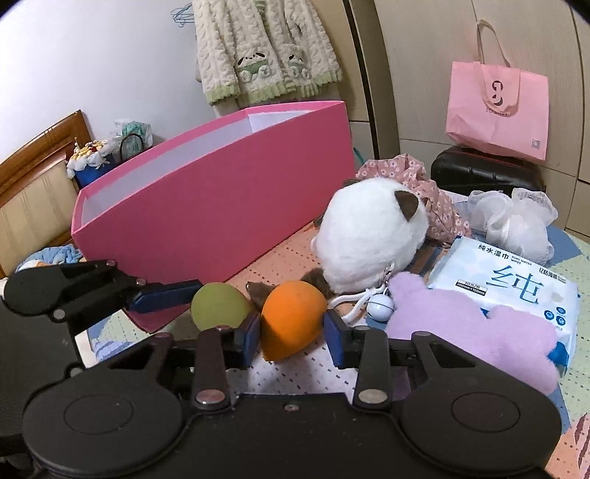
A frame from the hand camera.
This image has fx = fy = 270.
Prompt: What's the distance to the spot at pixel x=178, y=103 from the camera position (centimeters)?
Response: 127.1 cm

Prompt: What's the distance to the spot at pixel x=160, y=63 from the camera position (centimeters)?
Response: 109.9 cm

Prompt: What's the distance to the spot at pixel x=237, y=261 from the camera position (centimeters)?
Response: 24.7 cm

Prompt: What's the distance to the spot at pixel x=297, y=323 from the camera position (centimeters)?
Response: 15.2 cm

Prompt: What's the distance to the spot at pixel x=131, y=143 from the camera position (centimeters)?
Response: 112.4 cm

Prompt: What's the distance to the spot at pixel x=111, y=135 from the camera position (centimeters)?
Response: 106.9 cm

